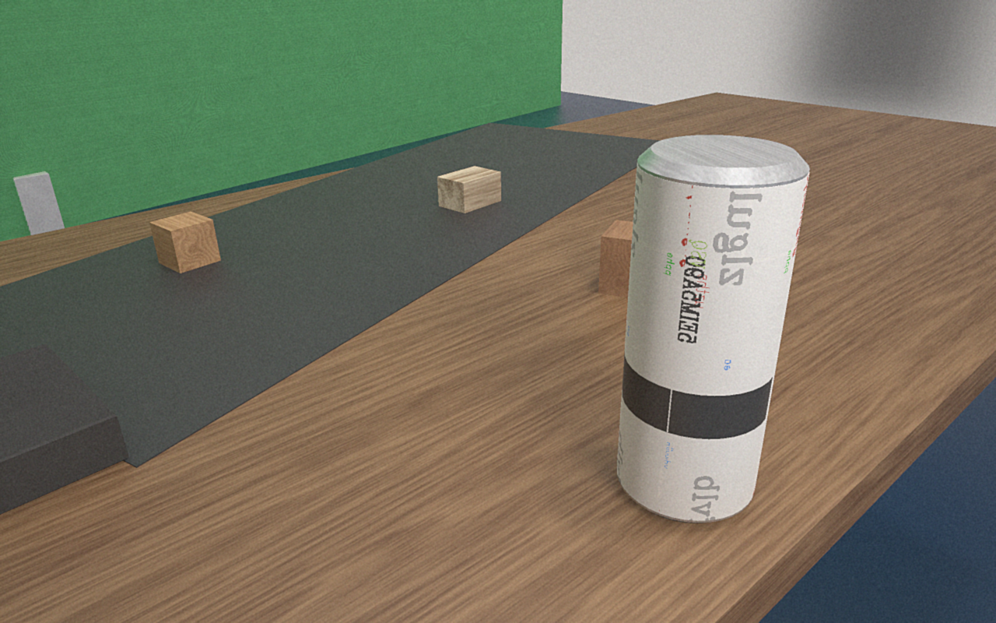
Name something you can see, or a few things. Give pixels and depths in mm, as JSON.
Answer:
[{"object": "block", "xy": [469, 188], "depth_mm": 602}]

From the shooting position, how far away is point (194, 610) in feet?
0.77

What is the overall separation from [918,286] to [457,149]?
509 millimetres

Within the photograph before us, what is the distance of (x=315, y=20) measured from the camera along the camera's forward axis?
384.2 centimetres

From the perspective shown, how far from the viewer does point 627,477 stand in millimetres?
274

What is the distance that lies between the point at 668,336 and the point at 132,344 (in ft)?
1.02

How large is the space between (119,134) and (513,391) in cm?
345.7

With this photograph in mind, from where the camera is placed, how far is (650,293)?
236mm

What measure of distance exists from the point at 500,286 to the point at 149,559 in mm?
267

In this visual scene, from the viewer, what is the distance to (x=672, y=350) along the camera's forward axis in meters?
0.24

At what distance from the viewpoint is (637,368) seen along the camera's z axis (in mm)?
252

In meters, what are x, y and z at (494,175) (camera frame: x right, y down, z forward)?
(-0.003, -0.117, 0.620)

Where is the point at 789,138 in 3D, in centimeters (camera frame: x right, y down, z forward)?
(34.2, -20.3, 84.2)

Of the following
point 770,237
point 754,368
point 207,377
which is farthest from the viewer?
point 207,377

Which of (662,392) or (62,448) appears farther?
(62,448)

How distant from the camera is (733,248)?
21.6 cm

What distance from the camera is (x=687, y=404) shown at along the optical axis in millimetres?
242

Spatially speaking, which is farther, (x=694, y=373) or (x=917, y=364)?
(x=917, y=364)
